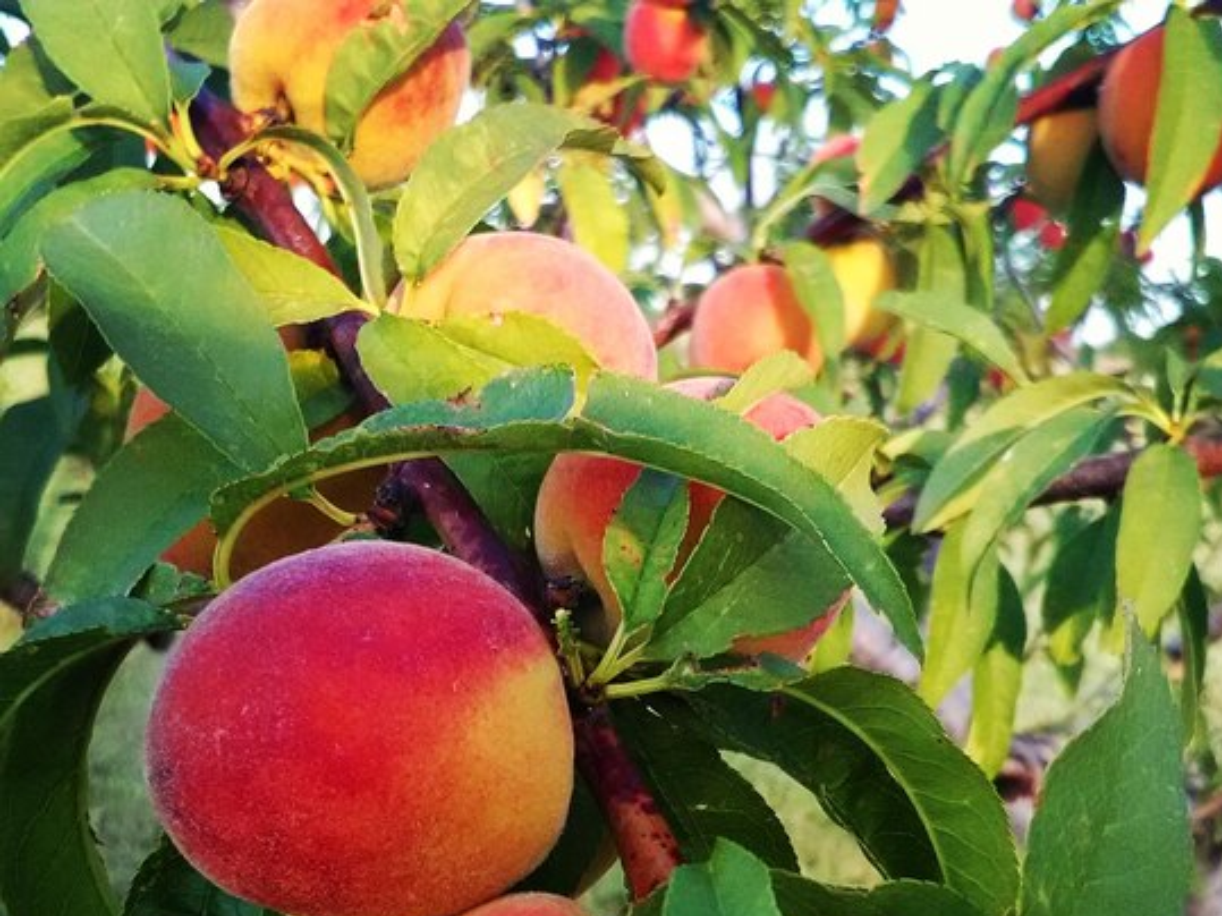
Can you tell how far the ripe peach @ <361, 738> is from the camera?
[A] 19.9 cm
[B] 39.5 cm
[B] 39.5 cm

